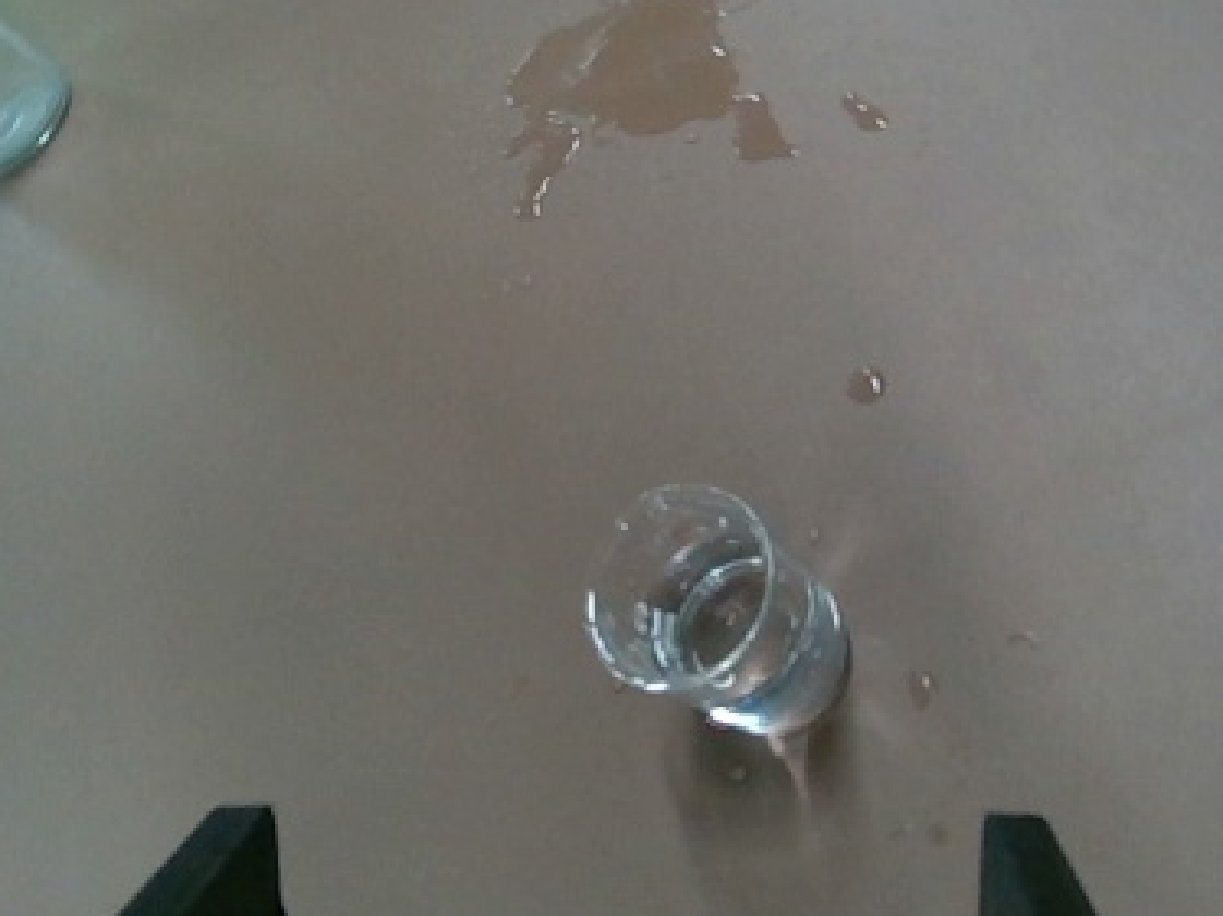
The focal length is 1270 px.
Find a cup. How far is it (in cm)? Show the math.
Position in the image: (704, 610)
Edges: (648, 689), (787, 550)
Apparent size = sqrt((787 - 648)^2 + (689 - 550)^2) = 197 px
Physical size: about 5.2 cm
Distance = focal length * physical size / apparent size = 1270 * 5.2 / 197 = 33.5 cm
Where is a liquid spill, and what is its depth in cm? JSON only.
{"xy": [645, 67], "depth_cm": 46.7}
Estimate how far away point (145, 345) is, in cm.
51.1
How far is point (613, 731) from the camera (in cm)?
34.4
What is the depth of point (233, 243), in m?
0.52
